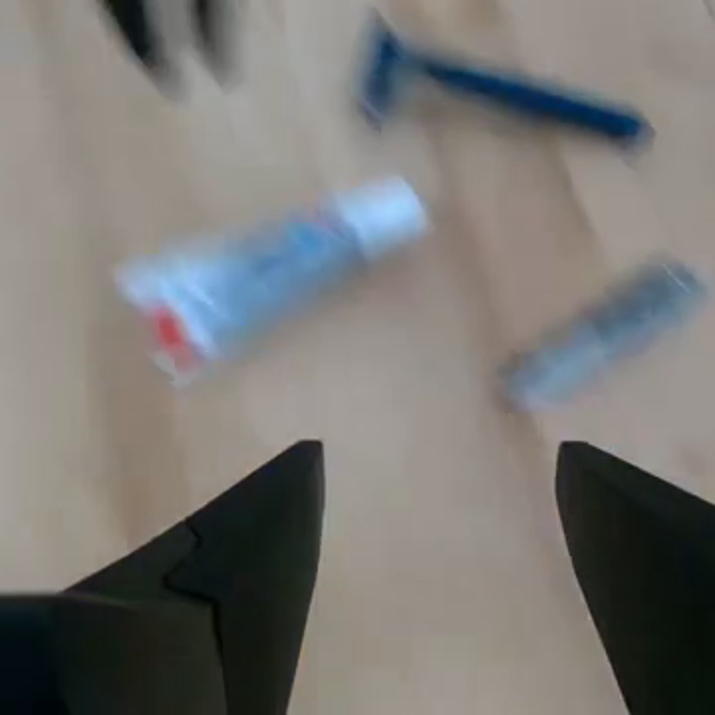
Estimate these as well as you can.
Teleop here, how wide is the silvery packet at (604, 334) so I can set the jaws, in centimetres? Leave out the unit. 2.3
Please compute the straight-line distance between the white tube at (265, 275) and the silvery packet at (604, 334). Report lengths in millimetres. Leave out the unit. 120
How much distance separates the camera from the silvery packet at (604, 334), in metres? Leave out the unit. 0.229
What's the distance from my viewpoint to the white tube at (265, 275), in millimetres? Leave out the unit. 209
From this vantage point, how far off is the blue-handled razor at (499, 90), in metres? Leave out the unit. 0.253
